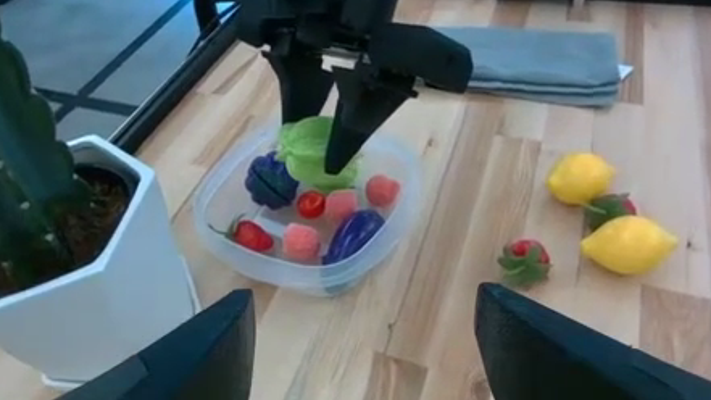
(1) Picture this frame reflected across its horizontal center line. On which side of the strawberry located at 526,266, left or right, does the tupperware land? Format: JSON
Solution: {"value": "left"}
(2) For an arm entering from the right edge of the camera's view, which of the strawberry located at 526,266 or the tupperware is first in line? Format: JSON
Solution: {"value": "the strawberry"}
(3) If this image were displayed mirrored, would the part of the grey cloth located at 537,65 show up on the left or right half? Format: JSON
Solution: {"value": "left"}
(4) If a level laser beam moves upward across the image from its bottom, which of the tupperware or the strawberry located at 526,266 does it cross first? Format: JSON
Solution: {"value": "the strawberry"}
